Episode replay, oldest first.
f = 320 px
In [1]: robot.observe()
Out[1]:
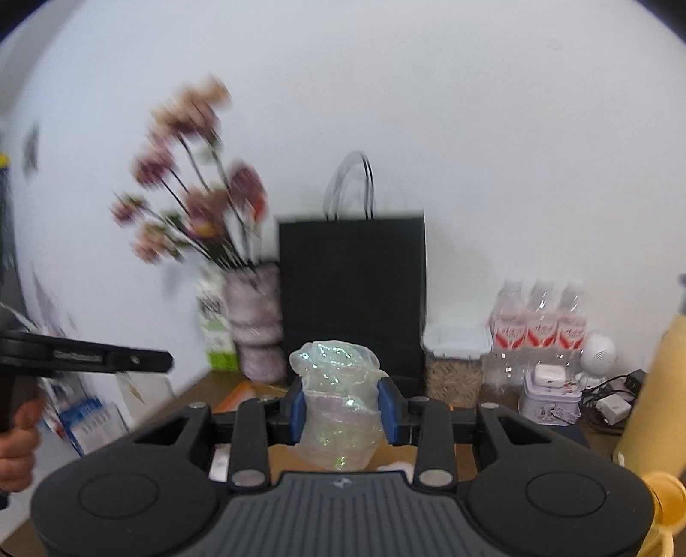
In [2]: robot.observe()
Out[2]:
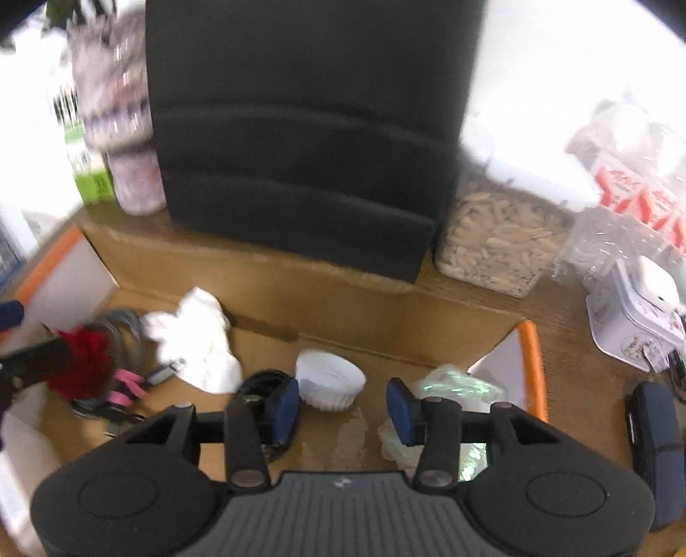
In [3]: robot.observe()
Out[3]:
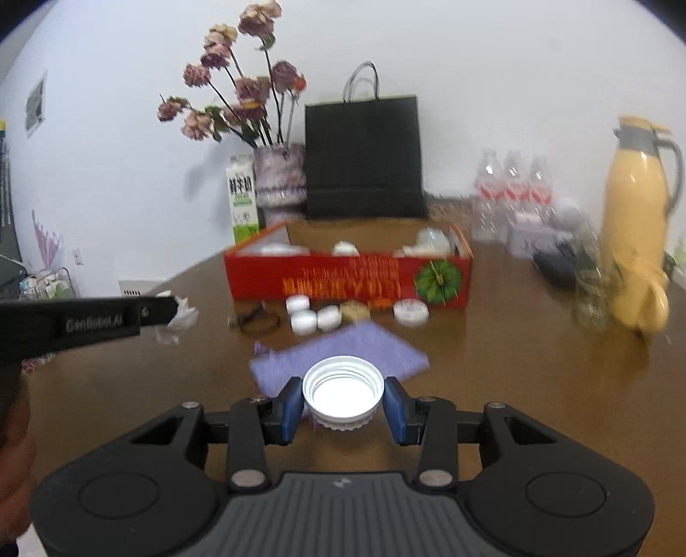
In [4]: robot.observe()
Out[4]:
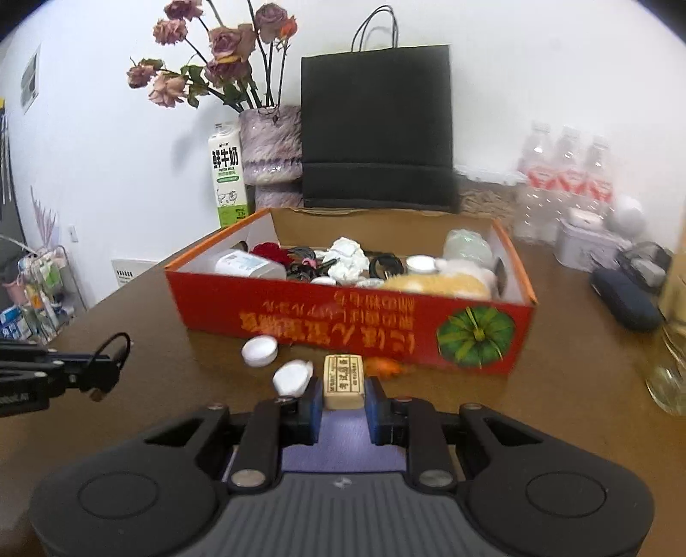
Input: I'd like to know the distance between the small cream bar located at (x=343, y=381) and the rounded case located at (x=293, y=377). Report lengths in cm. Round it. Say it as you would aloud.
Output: ten centimetres
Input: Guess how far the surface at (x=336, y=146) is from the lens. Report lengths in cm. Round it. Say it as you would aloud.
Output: forty-seven centimetres
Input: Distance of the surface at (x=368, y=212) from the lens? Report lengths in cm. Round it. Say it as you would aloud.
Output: forty-two centimetres
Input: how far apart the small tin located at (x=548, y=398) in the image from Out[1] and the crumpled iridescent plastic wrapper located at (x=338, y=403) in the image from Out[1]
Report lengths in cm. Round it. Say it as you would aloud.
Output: forty-six centimetres
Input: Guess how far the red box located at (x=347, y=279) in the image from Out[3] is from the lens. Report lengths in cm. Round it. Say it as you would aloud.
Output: thirty-nine centimetres
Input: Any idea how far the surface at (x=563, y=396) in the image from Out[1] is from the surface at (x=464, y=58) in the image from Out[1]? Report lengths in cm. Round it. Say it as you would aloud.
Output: sixty centimetres
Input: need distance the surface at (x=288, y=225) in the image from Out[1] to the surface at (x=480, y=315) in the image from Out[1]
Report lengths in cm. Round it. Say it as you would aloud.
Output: thirty-eight centimetres
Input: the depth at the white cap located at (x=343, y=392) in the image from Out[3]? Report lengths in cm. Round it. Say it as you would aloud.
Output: fourteen centimetres
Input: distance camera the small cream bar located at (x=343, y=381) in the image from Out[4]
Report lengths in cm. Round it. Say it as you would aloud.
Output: fourteen centimetres
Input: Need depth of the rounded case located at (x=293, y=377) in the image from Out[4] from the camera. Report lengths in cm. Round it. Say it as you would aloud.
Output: twenty-three centimetres
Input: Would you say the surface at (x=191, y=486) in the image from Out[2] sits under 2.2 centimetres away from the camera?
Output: nope
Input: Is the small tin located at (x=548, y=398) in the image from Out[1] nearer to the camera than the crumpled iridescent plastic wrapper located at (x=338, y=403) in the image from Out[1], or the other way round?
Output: the crumpled iridescent plastic wrapper
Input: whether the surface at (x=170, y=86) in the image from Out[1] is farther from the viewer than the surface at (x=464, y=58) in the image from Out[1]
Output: yep
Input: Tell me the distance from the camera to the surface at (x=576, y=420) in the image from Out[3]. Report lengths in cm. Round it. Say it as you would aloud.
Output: twenty centimetres
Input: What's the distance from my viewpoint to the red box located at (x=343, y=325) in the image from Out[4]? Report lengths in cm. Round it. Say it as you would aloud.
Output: twenty-five centimetres
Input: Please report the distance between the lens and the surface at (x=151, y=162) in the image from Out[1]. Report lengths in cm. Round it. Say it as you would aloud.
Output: thirty-eight centimetres
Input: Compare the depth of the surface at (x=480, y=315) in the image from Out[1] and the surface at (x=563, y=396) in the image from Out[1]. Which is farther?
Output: the surface at (x=480, y=315) in the image from Out[1]
